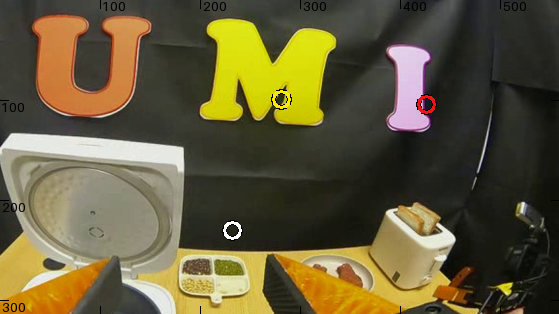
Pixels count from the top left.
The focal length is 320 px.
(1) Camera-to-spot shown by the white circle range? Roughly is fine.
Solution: 85 cm
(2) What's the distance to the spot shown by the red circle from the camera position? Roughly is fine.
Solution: 86 cm
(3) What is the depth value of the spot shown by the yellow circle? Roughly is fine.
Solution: 77 cm
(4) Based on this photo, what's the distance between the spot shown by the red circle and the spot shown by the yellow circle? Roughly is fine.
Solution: 46 cm
